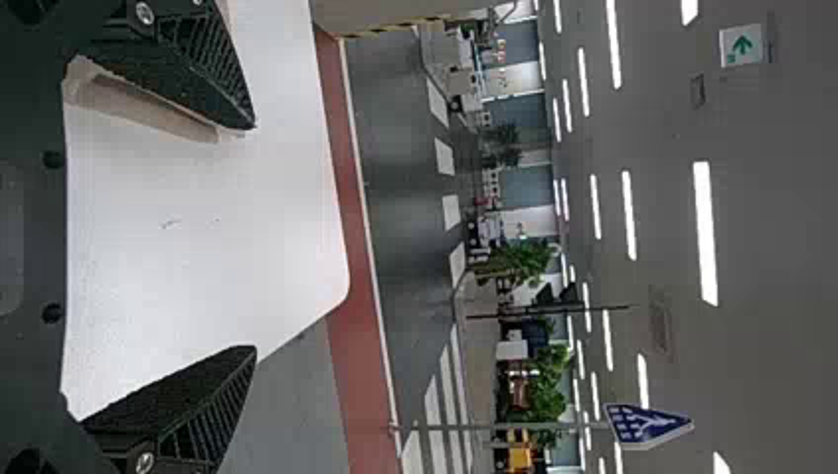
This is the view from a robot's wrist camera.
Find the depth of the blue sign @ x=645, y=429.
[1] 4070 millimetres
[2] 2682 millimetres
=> [2]
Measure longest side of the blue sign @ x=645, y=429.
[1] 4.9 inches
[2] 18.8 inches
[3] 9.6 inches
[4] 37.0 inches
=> [2]
